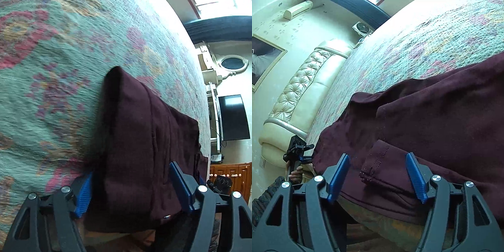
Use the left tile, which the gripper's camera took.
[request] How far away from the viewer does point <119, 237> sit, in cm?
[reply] 11
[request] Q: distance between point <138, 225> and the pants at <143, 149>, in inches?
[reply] 3
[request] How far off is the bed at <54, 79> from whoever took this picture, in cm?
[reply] 8
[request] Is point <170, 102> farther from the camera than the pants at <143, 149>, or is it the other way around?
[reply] point <170, 102>
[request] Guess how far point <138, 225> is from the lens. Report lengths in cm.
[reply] 9
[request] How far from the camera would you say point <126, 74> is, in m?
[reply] 0.11
